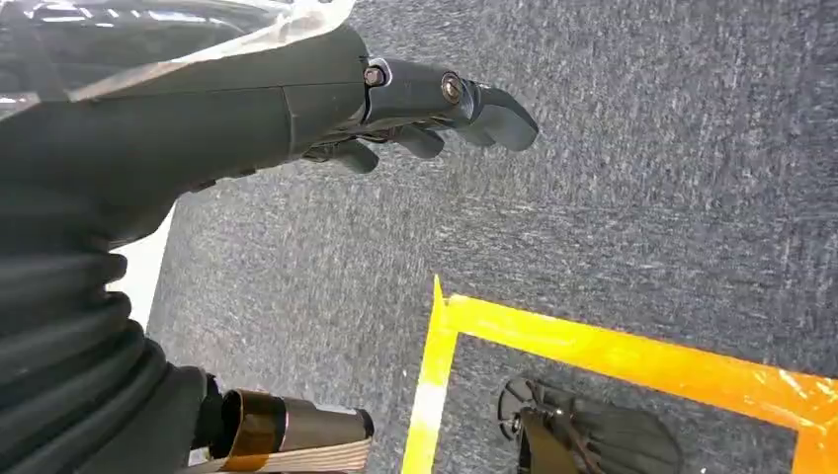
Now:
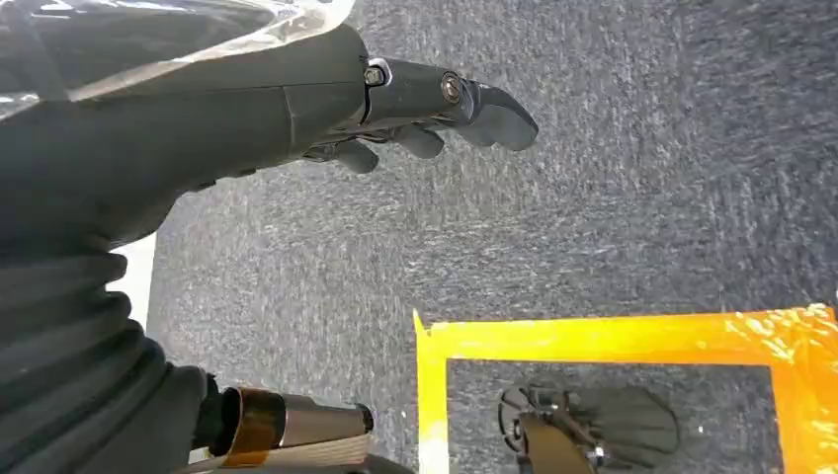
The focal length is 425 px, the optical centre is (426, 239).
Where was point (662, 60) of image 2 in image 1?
[780, 71]
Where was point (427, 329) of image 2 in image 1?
[445, 298]
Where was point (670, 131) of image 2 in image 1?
[763, 156]
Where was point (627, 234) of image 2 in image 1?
[681, 256]
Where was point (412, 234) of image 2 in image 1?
[451, 198]
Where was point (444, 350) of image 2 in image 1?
[458, 322]
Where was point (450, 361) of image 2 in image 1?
[461, 335]
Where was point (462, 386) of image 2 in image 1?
[469, 362]
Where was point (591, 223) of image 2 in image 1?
[645, 235]
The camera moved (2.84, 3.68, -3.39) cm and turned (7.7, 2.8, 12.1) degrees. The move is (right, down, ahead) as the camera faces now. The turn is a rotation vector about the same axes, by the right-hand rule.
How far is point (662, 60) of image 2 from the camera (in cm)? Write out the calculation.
Same point in image 1: (780, 71)
Lens distortion: small
Without the rotation = (780, 71) rotated by (-7.7, -2.8, -12.1) degrees = (697, 77)
Disparity in x = 697 - 662 = 35 px
Pixels from centre = 697 - 426 = 271 px
Depth = (focal length × move right - pixels from centre × move ahead) / disparity = (425 × 2.84 - 271 × (-3.39)) / 35 = (1207 - (-918.69)) / 35 = 2125.69 / 35 = 60.7 cm
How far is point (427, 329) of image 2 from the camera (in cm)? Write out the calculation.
Same point in image 1: (445, 298)
Lens distortion: small
Without the rotation = (445, 298) rotated by (-7.7, -2.8, -12.1) degrees = (443, 354)
Disparity in y = 354 - 329 = 25 px
Pixels from centre = 354 - 239 = 115 px
Depth = (focal length × move down - pixels from centre × move ahead) / disparity = (425 × 3.68 - 115 × (-3.39)) / 25 = (1564 - (-389.85)) / 25 = 1953.85 / 25 = 78.2 cm
